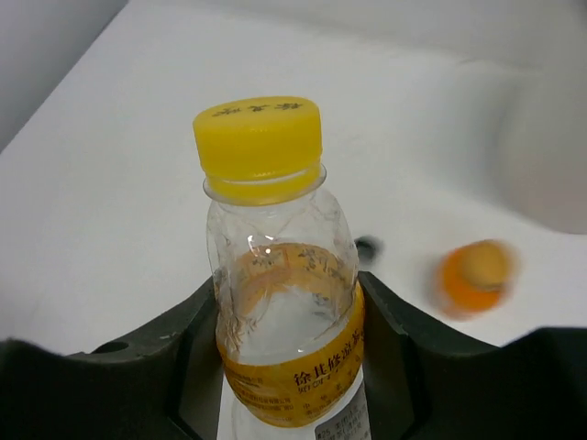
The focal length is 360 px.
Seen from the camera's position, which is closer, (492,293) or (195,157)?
(492,293)

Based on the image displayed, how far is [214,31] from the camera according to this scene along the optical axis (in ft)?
2.074

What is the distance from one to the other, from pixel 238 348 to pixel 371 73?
522 millimetres

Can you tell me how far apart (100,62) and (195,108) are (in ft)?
0.805

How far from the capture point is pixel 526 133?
0.324 m

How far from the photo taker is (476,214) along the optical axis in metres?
0.425

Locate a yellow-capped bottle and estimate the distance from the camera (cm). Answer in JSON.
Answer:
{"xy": [285, 266], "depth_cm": 10.0}

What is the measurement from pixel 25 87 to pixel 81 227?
1.295ft

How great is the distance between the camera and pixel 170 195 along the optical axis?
509mm

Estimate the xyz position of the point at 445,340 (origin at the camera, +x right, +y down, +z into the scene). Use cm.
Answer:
(3.1, 2.5, 7.5)

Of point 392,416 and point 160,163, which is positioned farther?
point 160,163

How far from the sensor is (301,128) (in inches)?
3.39

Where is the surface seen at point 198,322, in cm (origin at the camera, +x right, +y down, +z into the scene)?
(-2.6, 2.6, 9.6)

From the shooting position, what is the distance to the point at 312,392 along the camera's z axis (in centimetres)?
10.0

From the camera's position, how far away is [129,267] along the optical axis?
1.559 feet

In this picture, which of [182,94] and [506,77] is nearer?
[506,77]

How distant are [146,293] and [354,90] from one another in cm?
40.3

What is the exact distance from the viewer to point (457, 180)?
44.7 cm
